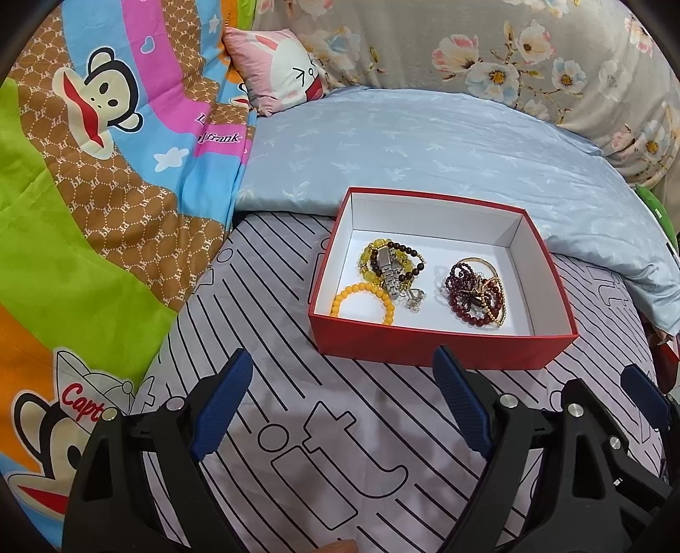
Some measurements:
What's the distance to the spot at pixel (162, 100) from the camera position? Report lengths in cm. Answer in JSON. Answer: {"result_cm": 33}
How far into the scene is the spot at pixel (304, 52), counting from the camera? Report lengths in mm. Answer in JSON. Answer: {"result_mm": 685}
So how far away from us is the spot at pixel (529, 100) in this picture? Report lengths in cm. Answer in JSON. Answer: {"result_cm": 66}
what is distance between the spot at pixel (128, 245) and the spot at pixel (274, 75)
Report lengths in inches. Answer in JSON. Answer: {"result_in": 27}
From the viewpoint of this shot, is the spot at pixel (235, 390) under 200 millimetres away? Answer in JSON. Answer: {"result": true}
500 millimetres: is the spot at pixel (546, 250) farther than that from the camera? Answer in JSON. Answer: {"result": false}
